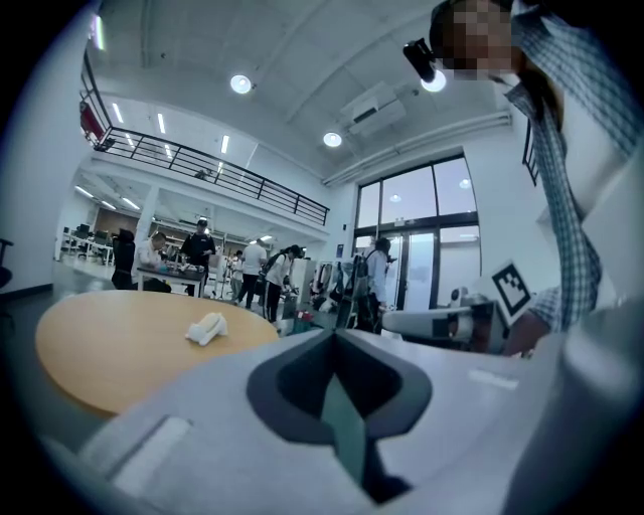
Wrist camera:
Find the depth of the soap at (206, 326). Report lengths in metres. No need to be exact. around 0.4 m
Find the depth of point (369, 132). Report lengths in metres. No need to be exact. around 3.4 m
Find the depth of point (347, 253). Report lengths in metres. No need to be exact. around 4.5 m
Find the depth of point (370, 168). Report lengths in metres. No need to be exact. around 4.1 m
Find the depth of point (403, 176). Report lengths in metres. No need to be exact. around 3.6 m
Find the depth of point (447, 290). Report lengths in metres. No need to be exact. around 2.5 m
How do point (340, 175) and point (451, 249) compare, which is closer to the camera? point (451, 249)
